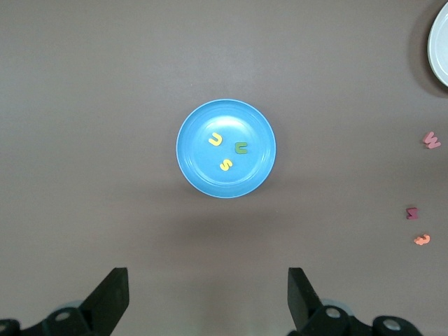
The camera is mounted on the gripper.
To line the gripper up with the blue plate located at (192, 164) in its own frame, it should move 6 centimeters left and 4 centimeters up.
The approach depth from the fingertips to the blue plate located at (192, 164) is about 40 centimeters.
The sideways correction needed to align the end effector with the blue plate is 6 centimeters left.
